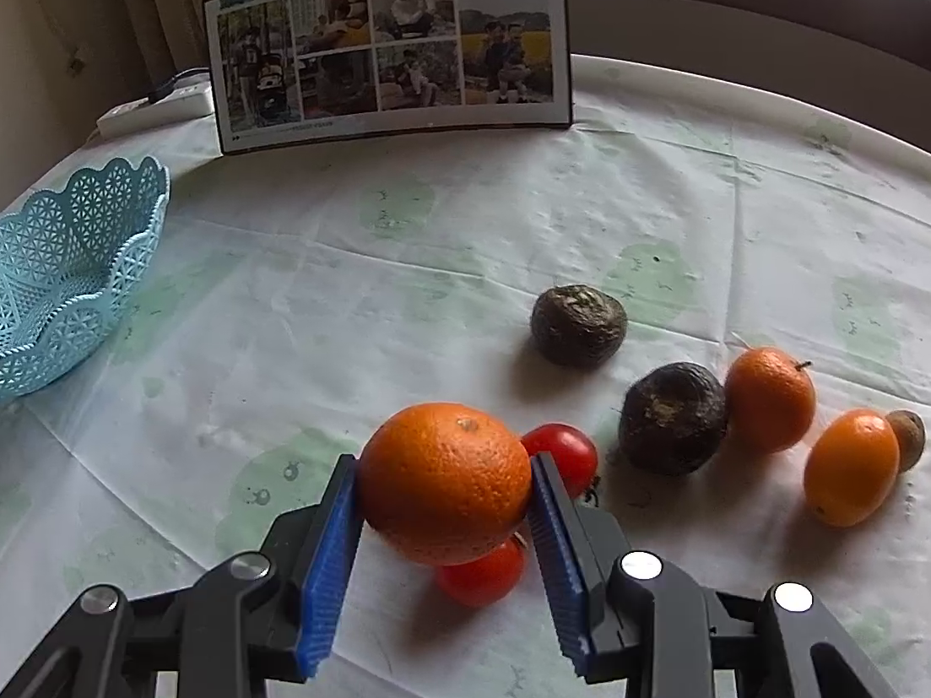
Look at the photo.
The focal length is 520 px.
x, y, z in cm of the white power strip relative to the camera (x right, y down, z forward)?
(-28.8, -26.1, 49.1)
